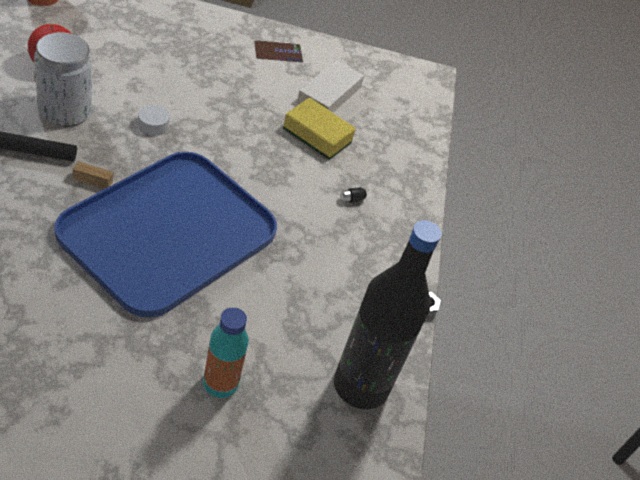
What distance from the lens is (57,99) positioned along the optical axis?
1277 mm

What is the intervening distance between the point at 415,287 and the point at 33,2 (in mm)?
955

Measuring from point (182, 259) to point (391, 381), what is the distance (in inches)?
13.53

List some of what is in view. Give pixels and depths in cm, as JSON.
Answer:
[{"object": "bottle", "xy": [387, 324], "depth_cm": 95.8}, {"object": "tray", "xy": [165, 232], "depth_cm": 121.6}]

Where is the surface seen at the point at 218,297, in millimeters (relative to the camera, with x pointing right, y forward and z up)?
(-138, 1162, -78)

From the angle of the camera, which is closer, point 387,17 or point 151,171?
point 151,171

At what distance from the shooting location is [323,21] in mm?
2926

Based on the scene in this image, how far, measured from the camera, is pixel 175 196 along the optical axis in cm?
126.6

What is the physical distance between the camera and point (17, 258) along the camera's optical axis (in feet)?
3.74

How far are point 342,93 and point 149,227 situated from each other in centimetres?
44.1

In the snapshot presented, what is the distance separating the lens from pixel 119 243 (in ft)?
3.89

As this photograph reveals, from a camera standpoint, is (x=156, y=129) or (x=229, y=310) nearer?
(x=229, y=310)

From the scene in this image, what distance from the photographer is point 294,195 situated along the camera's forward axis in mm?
1320

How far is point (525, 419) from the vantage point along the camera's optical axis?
78.95 inches

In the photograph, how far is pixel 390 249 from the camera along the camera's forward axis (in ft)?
4.21

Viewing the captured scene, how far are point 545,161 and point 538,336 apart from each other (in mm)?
698

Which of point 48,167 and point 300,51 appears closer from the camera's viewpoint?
point 48,167

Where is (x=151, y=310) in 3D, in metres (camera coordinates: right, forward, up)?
(-0.218, 1.109, -0.091)
